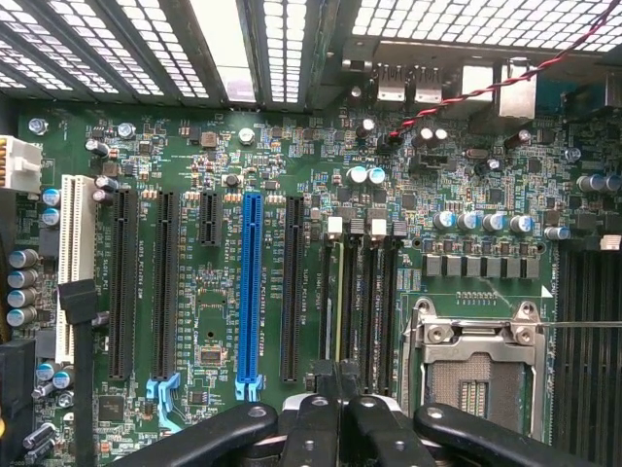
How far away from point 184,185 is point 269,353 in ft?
0.309

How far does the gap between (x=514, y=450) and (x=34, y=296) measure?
8.12 inches

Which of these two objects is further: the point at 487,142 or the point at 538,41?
the point at 487,142

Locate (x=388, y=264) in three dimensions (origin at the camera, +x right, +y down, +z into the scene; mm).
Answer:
(39, 13, 193)

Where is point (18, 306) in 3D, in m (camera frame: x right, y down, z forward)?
(-0.137, 0.032, 0.178)

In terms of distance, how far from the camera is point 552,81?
187 mm

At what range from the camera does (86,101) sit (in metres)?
0.186

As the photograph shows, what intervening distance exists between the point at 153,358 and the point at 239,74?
137 millimetres

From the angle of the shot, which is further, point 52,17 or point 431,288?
point 431,288

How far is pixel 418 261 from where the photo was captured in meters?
0.197

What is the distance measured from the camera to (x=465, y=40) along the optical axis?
6.21 inches

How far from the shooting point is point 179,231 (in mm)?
190

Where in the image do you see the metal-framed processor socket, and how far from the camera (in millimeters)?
(476, 360), 195 millimeters

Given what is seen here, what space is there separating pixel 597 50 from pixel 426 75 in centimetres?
7.1

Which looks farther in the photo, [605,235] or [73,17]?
[605,235]

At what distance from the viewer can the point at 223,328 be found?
191 mm

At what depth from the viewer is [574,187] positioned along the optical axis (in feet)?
0.665

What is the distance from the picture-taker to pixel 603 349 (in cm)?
20.0
